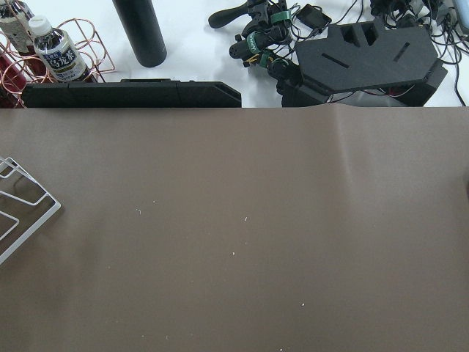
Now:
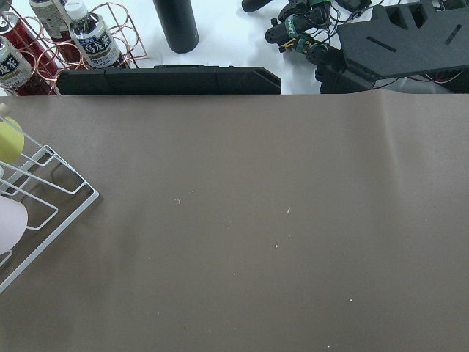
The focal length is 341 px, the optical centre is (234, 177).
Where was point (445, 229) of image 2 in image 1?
[393, 235]
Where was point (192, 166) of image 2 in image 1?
[154, 177]
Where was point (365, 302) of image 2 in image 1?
[316, 306]
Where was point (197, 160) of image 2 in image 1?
[159, 171]
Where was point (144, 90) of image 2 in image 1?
[109, 103]
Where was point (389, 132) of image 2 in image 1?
[342, 143]
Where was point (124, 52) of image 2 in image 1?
[90, 66]
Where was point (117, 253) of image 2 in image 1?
[77, 263]
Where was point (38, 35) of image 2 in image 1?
[5, 49]
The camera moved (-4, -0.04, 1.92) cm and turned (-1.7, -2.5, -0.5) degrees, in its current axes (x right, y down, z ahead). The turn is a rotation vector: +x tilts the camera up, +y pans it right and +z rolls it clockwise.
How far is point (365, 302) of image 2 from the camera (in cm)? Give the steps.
Match in image 1: (316, 306)
Lens distortion: small
Without the rotation = (316, 306) rotated by (1.7, 2.5, 0.5) degrees = (330, 297)
Disparity in x = 330 − 365 = -35 px
Pixels from centre = 330 − 234 = 96 px
Depth = (focal length × move right − pixels from centre × move ahead) / disparity = (341 × (-4) − 96 × 1.92) / (-35) = (-1364 − 184.32) / (-35) = -1548.32 / (-35) = 44.2 cm
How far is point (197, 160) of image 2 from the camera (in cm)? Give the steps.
Match in image 1: (159, 171)
Lens distortion: small
Without the rotation = (159, 171) rotated by (1.7, 2.5, 0.5) degrees = (174, 160)
Disparity in x = 174 − 197 = -23 px
Pixels from centre = 174 − 234 = -60 px
Depth = (focal length × move right − pixels from centre × move ahead) / disparity = (341 × (-4) − (-60) × 1.92) / (-23) = (-1364 − (-115.2)) / (-23) = -1248.8 / (-23) = 54.3 cm
